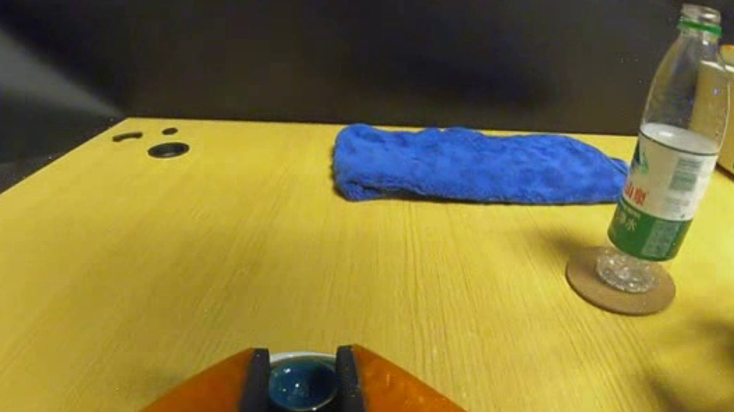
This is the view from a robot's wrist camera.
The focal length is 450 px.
Input: does the point at (639, 237) sit closer to the lens than the point at (231, 125) does
Return a boolean.
Output: True
Input: The point at (74, 185) to the point at (91, 34), how far?
Output: 0.270 meters.
Input: Is the point at (74, 185) more in the foreground than the point at (124, 237)? Return a boolean.
Output: False
Input: How do the point at (35, 382) and the point at (528, 269) compare, which is closer to the camera?
Output: The point at (35, 382).
Input: How far is the point at (91, 34) from where the picture was taken?
Output: 0.487 meters.
